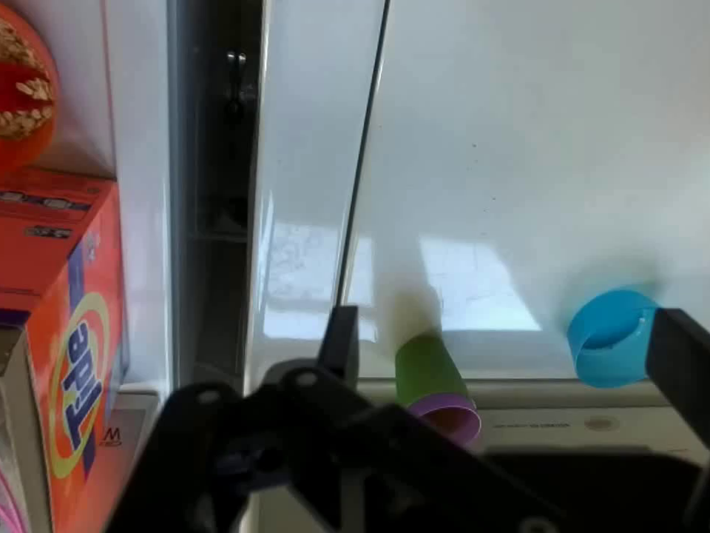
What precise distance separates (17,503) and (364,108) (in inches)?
13.65

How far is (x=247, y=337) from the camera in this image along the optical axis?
539mm

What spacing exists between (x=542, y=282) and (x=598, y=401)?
223 millimetres

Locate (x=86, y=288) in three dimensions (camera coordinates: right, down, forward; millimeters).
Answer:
(-183, 15, 390)

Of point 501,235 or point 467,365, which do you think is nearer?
point 501,235

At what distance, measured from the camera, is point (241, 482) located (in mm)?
115

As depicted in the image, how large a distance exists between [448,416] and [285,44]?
0.354 m

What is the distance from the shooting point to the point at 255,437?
0.370 ft

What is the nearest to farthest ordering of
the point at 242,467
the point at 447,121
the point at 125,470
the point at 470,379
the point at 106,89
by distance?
the point at 242,467
the point at 106,89
the point at 447,121
the point at 125,470
the point at 470,379

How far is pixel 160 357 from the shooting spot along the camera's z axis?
0.539m

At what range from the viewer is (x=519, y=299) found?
558 mm

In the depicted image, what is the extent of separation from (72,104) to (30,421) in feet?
0.721

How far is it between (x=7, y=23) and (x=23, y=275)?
156mm

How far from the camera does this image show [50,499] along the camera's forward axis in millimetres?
368

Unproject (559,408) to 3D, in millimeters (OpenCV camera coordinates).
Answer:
(255, 177, 659)

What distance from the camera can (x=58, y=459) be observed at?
0.379 metres

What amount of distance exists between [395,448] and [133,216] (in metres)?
0.419

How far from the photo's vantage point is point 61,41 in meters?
0.384

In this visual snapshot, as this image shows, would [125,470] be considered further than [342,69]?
Yes

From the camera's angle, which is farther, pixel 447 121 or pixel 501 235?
pixel 501 235

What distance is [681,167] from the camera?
0.493 metres

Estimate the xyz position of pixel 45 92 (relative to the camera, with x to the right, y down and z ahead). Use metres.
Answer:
(-0.199, -0.112, 0.369)

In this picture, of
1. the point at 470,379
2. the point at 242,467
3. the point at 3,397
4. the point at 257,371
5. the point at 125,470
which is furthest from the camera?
the point at 470,379
